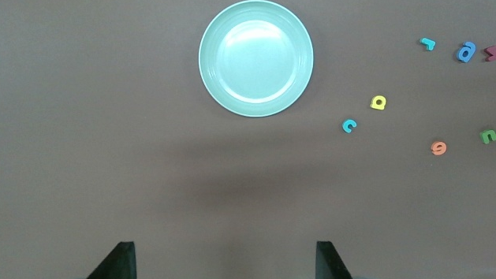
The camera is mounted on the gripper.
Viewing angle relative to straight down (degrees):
14
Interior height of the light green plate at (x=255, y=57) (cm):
1.9
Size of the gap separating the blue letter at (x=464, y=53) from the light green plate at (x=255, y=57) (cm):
26.3
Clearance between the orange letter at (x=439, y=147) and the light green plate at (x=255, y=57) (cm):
27.6
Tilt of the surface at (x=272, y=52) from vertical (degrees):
89
